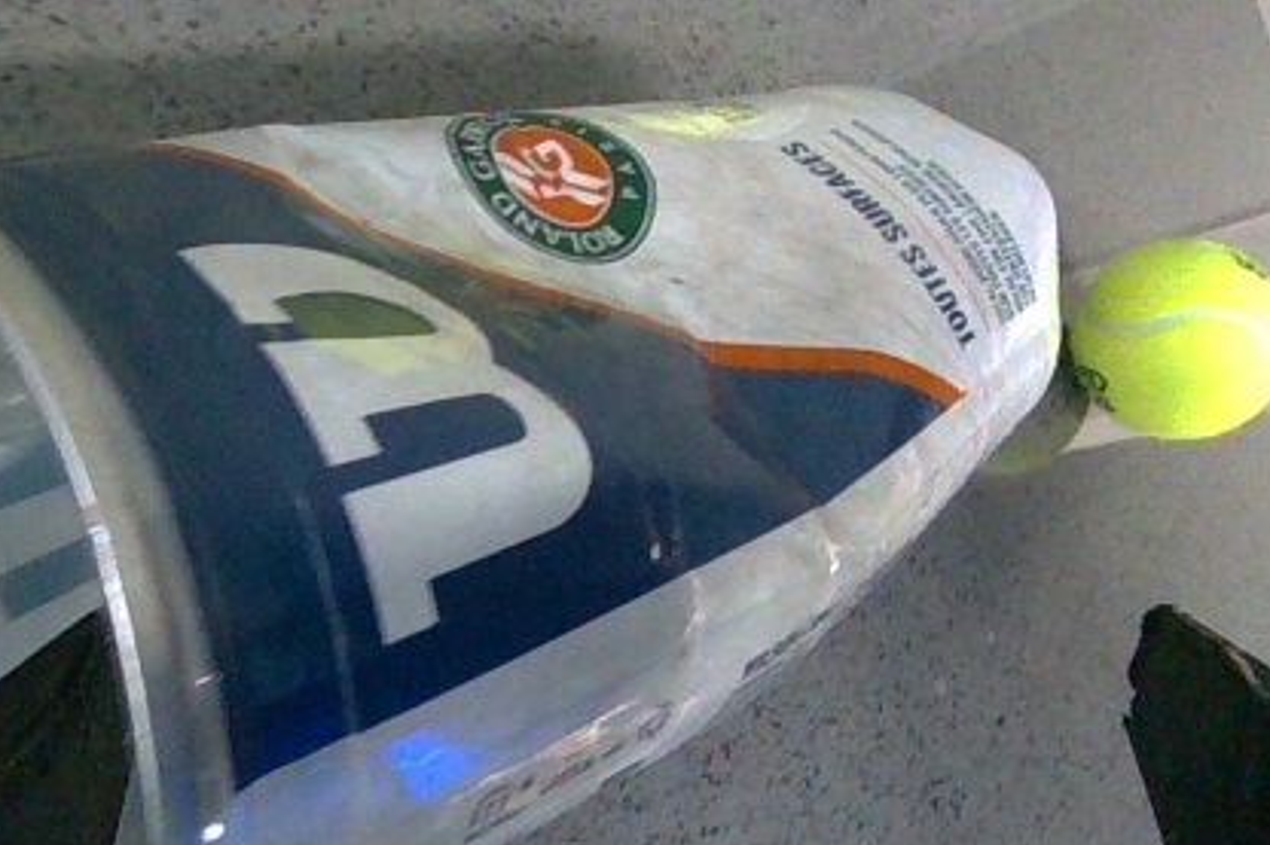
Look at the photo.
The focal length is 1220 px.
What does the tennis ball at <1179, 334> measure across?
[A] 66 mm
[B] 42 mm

A

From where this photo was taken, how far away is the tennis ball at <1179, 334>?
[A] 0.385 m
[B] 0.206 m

A

